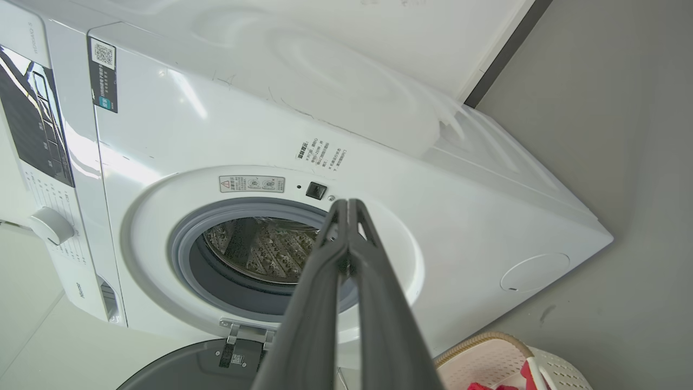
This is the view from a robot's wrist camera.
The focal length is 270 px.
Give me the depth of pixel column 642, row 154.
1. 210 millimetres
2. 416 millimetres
2
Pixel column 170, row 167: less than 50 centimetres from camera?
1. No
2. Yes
2
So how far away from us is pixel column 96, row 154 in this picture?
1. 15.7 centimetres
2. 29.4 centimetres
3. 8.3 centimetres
2
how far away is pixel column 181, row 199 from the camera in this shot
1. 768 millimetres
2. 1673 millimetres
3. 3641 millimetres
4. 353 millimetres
4
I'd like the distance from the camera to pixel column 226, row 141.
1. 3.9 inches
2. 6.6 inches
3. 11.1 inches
3
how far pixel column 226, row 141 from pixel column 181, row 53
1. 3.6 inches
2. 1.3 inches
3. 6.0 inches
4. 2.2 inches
1
